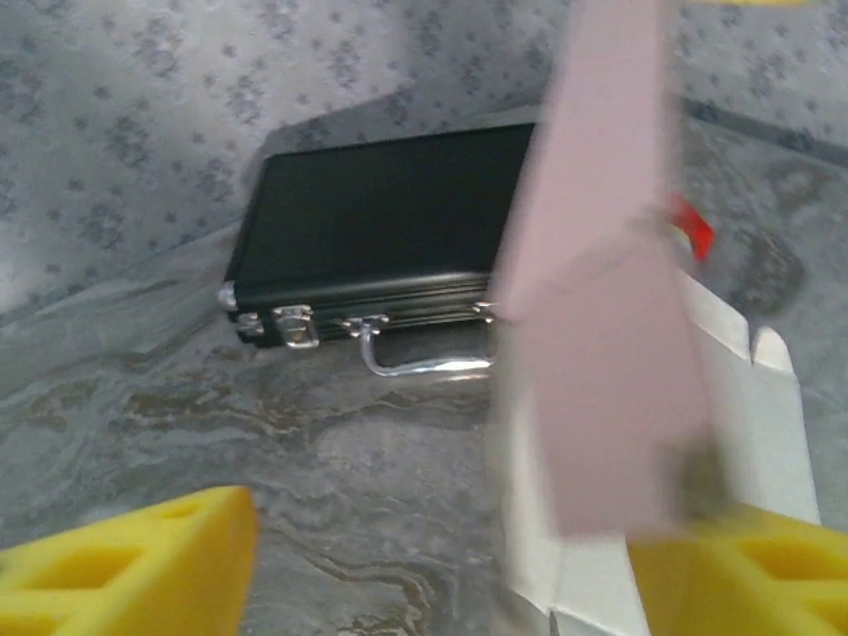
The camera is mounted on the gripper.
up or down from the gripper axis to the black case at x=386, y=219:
down
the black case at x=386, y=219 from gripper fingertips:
33.0 centimetres
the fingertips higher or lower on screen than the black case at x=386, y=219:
lower
